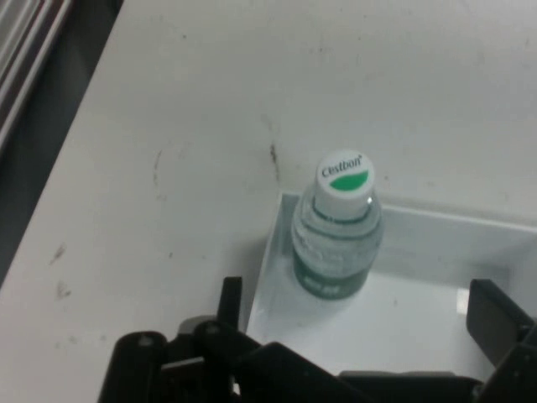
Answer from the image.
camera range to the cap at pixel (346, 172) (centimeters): 30.8
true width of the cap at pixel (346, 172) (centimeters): 3.4
